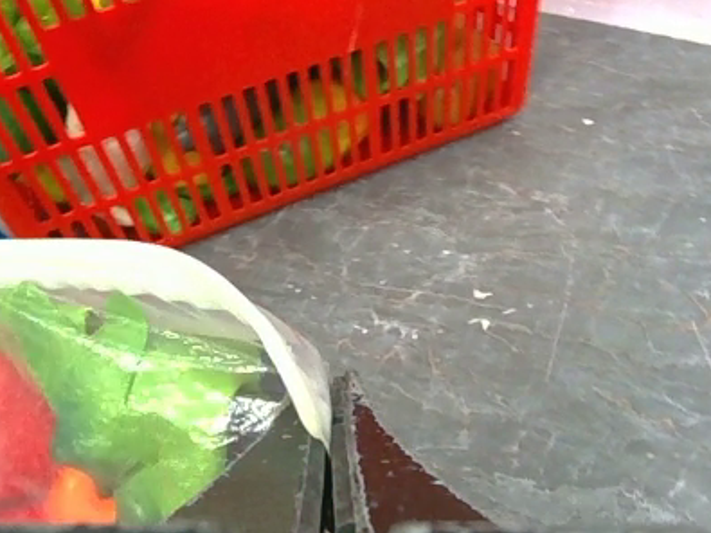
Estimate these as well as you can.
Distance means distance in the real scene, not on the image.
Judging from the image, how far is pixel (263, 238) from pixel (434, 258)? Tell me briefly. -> ~12.5 cm
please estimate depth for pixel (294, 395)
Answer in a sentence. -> It's roughly 12.0 cm from the lens.
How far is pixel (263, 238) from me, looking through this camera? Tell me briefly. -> Around 55.5 cm.
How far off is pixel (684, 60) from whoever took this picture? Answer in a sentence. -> It's roughly 65.0 cm from the lens.
